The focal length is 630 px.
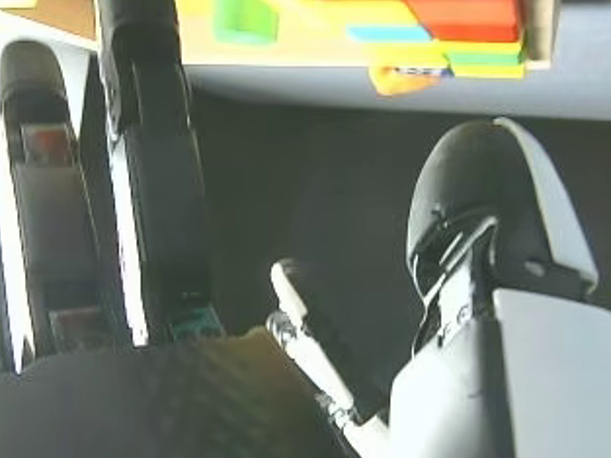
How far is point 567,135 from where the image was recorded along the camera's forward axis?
97.3 cm

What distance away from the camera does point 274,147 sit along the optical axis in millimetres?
937

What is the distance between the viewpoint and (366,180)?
943 mm

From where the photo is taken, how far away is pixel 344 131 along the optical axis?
3.099 ft

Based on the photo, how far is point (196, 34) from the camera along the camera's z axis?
1.292 ft

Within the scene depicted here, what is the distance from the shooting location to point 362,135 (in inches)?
37.13

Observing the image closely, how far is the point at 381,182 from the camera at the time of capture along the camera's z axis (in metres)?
0.942

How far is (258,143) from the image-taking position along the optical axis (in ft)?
3.055
